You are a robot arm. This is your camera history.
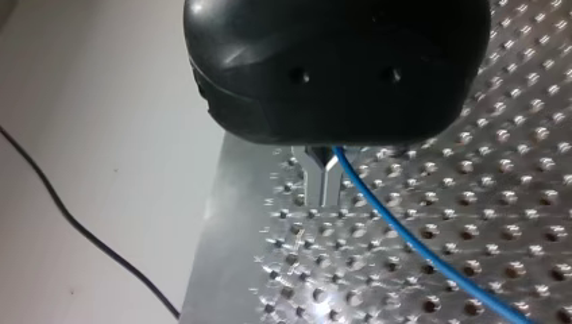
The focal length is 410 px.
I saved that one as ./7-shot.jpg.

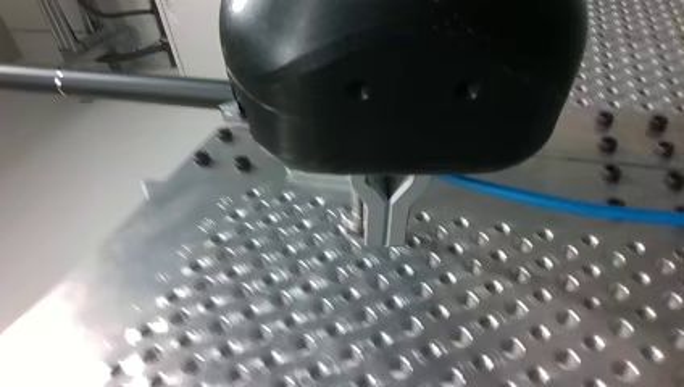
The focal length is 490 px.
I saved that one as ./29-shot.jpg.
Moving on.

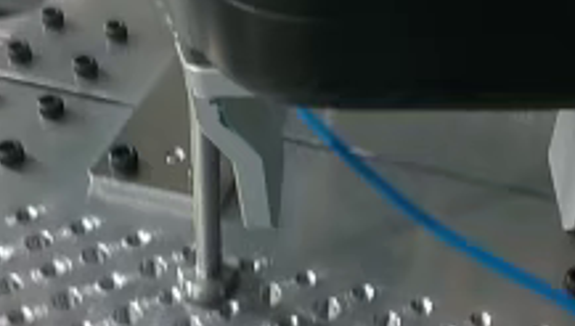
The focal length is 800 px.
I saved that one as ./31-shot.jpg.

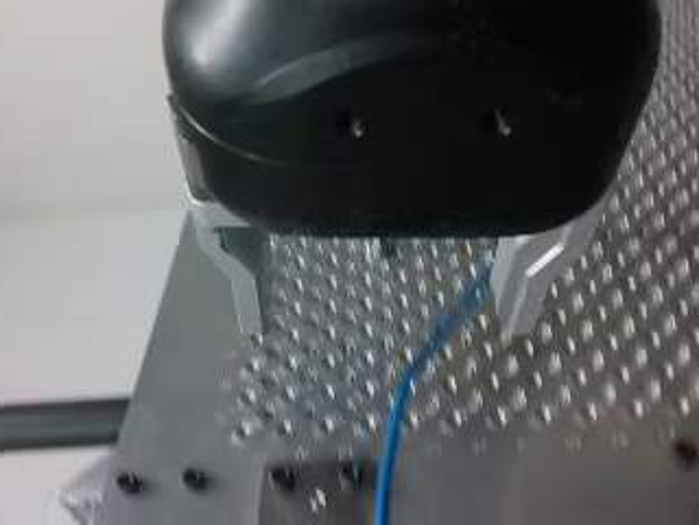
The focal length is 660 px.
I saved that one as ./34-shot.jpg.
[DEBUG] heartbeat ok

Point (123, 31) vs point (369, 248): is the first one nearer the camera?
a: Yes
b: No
b: No
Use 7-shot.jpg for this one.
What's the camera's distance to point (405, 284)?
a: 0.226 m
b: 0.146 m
a: 0.226 m
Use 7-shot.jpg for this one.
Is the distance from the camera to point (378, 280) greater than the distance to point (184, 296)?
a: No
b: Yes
a: No
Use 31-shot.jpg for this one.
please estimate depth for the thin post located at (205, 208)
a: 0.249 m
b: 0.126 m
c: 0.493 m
a: 0.249 m
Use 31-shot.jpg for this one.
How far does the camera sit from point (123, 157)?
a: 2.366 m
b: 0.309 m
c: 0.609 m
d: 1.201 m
b: 0.309 m
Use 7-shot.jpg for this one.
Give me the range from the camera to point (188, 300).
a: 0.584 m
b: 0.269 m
b: 0.269 m
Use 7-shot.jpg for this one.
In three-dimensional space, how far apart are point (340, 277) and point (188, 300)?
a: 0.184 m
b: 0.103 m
b: 0.103 m
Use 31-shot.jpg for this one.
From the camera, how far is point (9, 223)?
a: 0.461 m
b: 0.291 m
b: 0.291 m
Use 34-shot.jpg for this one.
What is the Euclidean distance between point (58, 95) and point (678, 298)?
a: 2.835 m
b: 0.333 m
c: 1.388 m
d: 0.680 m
c: 1.388 m
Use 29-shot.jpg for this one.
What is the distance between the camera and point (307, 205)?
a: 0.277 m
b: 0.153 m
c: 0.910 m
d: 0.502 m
a: 0.277 m
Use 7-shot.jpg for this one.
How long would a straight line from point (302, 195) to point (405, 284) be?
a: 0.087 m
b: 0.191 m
a: 0.087 m
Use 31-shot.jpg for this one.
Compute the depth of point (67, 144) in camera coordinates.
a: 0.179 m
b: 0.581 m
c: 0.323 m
c: 0.323 m
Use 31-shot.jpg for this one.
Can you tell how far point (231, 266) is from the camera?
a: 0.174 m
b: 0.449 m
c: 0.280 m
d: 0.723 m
c: 0.280 m
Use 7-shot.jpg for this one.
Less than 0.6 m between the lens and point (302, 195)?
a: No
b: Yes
b: Yes
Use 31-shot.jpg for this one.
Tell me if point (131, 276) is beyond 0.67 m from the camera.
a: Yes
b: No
b: No
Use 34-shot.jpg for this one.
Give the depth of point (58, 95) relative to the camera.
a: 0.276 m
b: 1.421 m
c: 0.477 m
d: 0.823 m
b: 1.421 m
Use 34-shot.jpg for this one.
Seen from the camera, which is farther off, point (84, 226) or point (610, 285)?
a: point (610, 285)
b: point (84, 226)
b: point (84, 226)
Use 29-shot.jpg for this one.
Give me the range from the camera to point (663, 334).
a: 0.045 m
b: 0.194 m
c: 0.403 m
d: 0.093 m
b: 0.194 m
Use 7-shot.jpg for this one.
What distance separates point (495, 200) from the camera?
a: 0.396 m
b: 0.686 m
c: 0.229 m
c: 0.229 m
